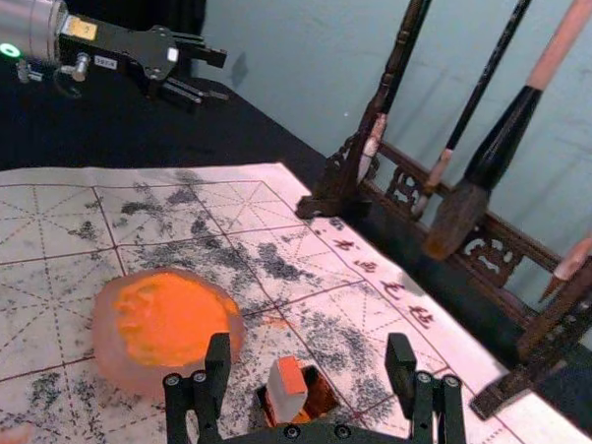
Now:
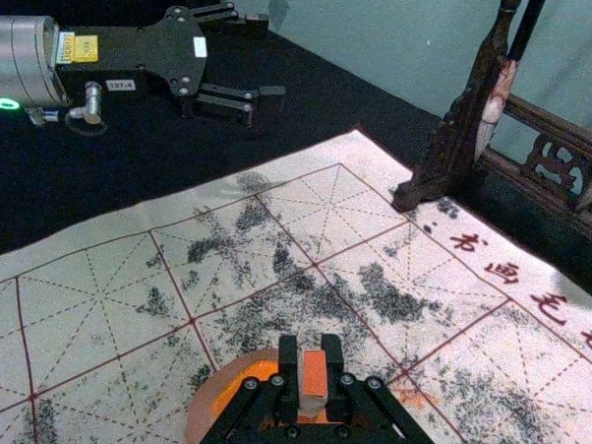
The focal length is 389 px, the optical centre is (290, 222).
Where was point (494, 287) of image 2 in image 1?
[356, 272]
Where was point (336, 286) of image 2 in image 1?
[238, 250]
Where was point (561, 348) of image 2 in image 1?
[392, 311]
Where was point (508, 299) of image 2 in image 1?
[364, 280]
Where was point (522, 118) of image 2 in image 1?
[388, 155]
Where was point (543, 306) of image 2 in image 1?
[387, 288]
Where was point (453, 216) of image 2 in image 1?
[339, 229]
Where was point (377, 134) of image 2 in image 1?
[296, 170]
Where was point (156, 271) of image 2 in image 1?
[92, 211]
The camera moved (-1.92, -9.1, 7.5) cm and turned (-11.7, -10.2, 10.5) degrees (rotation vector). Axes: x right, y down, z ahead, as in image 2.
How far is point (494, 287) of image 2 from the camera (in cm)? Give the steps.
In image 1: (356, 272)
Lens distortion: small
With the camera's turn undone = (356, 272) rotated by (11.7, 10.2, -10.5) degrees = (431, 173)
Shift in y = 173 - 287 = -114 px
Pixels from centre = 173 - 222 = -49 px
Depth = (focal length × move down - pixels from centre × move ahead) / shift = (389 × (-9.1) - (-49) × 7.5) / (-114) = (-3539.9 - (-367.5)) / (-114) = -3172.4 / (-114) = 27.8 cm
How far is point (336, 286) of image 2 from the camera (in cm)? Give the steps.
In image 1: (238, 250)
Lens distortion: small
With the camera's turn undone = (238, 250) rotated by (11.7, 10.2, -10.5) degrees = (306, 173)
Shift in y = 173 - 286 = -113 px
Pixels from centre = 173 - 222 = -49 px
Depth = (focal length × move down - pixels from centre × move ahead) / shift = (389 × (-9.1) - (-49) × 7.5) / (-113) = (-3539.9 - (-367.5)) / (-113) = -3172.4 / (-113) = 28.1 cm
